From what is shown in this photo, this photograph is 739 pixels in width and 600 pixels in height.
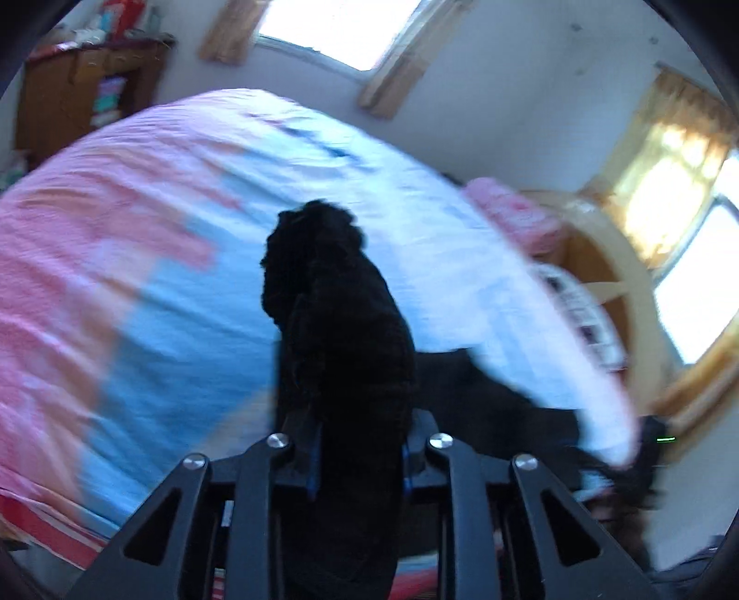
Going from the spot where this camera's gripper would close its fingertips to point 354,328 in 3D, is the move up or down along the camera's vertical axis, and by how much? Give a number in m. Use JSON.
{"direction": "up", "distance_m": 0.030}

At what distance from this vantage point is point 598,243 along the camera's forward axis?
1.109m

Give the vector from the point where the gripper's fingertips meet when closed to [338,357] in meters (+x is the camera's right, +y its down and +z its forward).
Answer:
(-0.008, -0.020, -0.034)

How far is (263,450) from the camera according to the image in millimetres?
71

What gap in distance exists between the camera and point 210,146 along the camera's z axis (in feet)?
1.124

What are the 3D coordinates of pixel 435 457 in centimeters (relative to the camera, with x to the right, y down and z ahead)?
(2.2, 4.1, 7.3)

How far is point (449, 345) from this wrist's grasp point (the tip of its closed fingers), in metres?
0.257

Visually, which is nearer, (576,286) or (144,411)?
(144,411)

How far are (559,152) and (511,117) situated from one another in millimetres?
719

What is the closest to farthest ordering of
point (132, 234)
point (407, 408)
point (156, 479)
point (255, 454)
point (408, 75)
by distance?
point (255, 454) < point (407, 408) < point (156, 479) < point (132, 234) < point (408, 75)

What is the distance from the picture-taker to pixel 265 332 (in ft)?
0.758

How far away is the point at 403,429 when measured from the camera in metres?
0.089

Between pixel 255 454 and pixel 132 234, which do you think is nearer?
pixel 255 454

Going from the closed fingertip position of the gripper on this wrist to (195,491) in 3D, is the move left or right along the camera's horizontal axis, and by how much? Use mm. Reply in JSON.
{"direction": "left", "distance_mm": 42}

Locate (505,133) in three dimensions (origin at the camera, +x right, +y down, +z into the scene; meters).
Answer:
(1.304, -1.650, 1.919)

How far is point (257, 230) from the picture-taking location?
12.17 inches

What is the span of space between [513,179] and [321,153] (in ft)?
6.144

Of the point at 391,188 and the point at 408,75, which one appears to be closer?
the point at 391,188

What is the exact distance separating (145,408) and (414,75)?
2371 millimetres

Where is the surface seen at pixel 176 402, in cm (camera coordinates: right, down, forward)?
(-12.5, 5.8, 15.5)

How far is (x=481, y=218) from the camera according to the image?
116.9 centimetres

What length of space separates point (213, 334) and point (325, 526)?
174 millimetres

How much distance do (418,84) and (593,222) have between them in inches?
63.47

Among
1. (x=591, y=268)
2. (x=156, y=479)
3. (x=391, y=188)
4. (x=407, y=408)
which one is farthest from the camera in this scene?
(x=591, y=268)

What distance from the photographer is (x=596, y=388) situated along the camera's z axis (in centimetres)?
54.6

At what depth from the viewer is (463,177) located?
2258 mm

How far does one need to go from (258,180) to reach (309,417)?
15.44 inches
